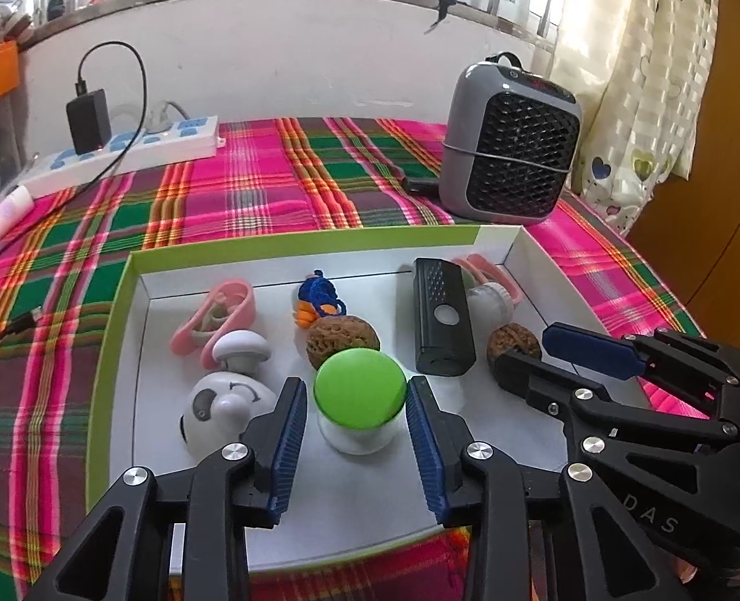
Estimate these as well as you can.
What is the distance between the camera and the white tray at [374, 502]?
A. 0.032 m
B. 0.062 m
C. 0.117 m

C

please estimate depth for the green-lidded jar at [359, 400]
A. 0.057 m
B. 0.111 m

B

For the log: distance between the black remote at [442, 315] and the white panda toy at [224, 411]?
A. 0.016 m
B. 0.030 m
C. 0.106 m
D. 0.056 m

C

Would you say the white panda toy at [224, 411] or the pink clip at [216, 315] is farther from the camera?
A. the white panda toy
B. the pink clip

B

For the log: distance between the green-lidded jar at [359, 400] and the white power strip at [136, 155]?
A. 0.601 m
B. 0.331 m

B

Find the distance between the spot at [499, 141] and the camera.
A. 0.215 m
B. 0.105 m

A

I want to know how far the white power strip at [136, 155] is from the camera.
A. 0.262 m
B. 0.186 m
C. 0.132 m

A

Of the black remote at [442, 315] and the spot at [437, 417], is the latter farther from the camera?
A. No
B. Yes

A

